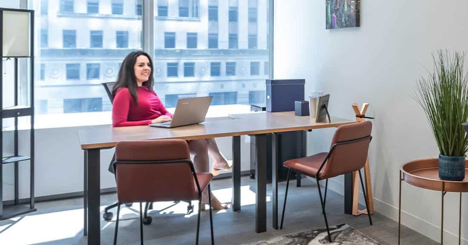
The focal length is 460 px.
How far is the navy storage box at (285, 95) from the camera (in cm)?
412.1
